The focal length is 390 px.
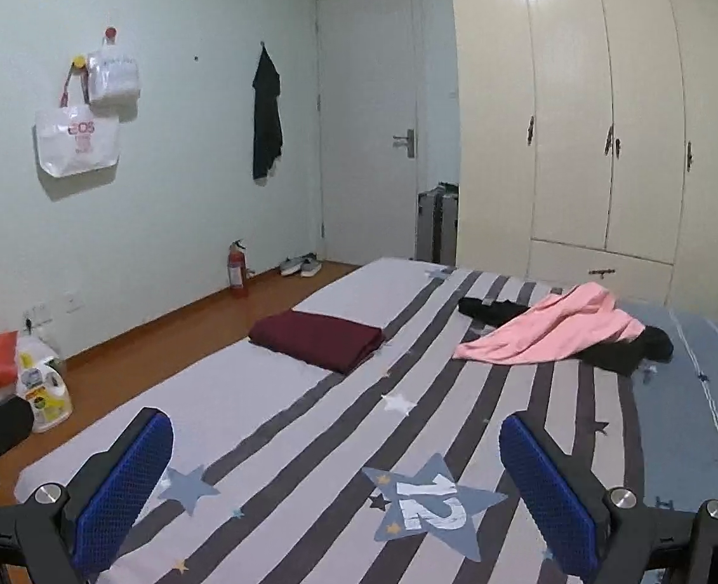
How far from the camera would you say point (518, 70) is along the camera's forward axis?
1609 mm

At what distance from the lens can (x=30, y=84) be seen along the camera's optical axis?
1088mm

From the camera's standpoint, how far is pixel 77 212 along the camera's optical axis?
4.923 feet

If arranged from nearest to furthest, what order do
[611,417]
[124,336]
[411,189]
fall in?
1. [611,417]
2. [124,336]
3. [411,189]

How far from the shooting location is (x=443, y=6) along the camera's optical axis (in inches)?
81.93

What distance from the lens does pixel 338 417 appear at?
696mm

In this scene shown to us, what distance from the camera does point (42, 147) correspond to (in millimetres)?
1194

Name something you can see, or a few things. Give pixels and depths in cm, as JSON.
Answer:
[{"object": "black garment", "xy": [630, 352], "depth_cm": 79.1}, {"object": "striped bed", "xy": [309, 556], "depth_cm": 43.7}, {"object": "crumpled pink garment", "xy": [555, 335], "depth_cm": 88.6}, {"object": "folded maroon garment", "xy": [314, 340], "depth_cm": 91.4}]

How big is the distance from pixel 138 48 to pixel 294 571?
224.4cm

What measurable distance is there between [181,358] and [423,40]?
2.46 m

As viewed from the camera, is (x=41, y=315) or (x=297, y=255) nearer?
(x=41, y=315)

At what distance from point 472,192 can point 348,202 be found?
47.38 inches

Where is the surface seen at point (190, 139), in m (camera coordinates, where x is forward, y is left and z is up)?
(1.987, 0.956, 0.880)

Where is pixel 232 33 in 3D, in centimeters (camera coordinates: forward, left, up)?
(200.9, 77.7, 164.8)

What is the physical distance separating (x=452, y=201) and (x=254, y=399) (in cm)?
170.6

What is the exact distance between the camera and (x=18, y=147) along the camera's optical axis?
1.14m

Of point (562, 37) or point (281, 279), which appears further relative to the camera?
point (281, 279)

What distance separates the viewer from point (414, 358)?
0.89 meters
